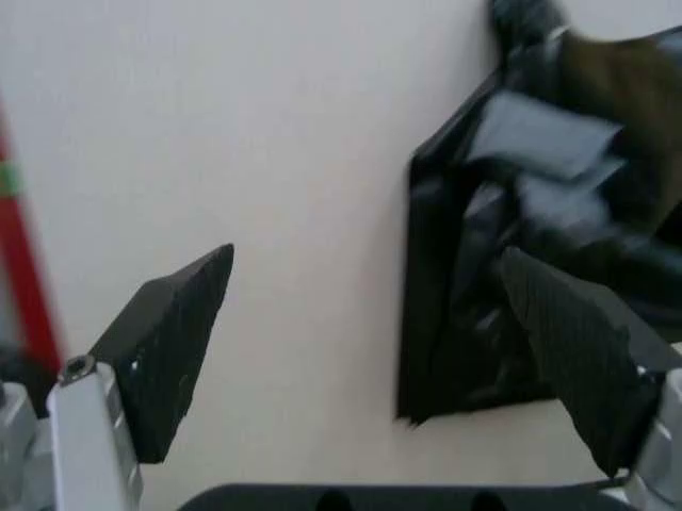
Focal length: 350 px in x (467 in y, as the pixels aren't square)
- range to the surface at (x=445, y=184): 37.7cm
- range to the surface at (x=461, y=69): 41.9cm
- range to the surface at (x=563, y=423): 55.4cm
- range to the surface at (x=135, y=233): 43.5cm
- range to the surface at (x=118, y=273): 44.5cm
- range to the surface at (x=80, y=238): 43.1cm
